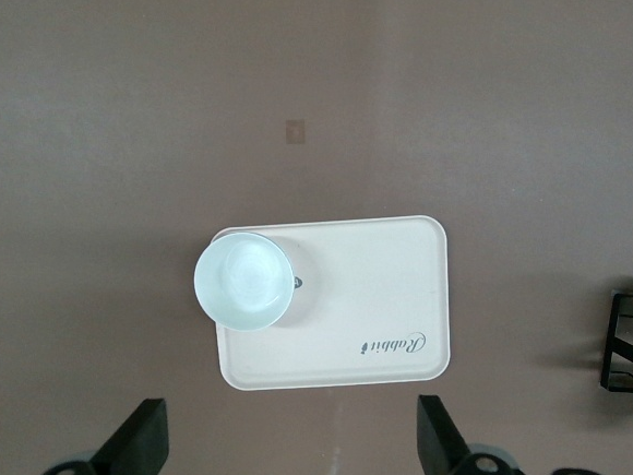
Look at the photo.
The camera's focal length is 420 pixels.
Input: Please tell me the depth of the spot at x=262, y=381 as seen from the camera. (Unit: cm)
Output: 57.2 cm.
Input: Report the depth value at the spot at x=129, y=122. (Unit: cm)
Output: 54.4 cm.
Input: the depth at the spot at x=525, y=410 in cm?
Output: 56.7 cm.
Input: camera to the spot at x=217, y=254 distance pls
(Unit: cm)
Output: 51.8 cm.
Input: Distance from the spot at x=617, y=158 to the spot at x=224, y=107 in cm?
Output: 50.2 cm.
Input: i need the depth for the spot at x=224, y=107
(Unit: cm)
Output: 53.8 cm.
